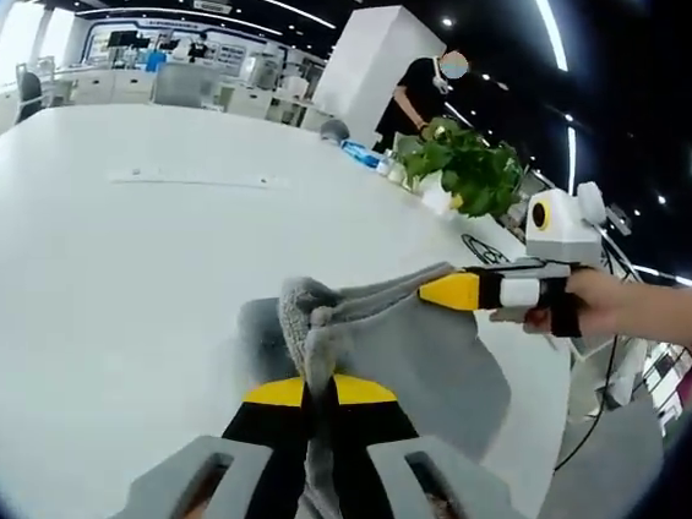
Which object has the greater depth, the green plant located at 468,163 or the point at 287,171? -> The green plant located at 468,163
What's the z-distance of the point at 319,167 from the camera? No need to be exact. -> 575mm
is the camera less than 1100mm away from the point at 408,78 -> No
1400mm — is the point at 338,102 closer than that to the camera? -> No
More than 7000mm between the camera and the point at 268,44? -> No
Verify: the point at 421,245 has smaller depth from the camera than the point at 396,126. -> Yes
